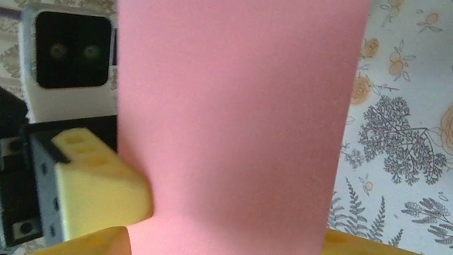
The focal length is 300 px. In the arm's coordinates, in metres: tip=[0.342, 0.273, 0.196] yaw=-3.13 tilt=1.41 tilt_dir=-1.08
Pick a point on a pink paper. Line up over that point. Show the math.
Pink paper: pixel (241, 32)
Going straight down, the gripper lands at: (216, 239)
Offset right in the image ≈ 0.046 m
Offset up in the image ≈ 0.039 m
Image right, in the arm's axes = (cos(yaw), sin(yaw)) = (cos(-3.13), sin(-3.13)) = (-1.000, -0.012)
Image up, in the arm's axes = (-sin(yaw), cos(yaw)) = (0.012, -1.000)
Move = offset right · image right + offset up · image up = 0.046 · (-1.000, -0.012) + 0.039 · (0.012, -1.000) = (-0.046, -0.040) m
New position = tip + move = (0.342, 0.273) + (-0.046, -0.040) = (0.296, 0.233) m
Distance to move = √((-0.046)² + (-0.040)²) = 0.061 m
Lined up before the move (within 0.02 m)? 0.061 ≥ 0.02, so no
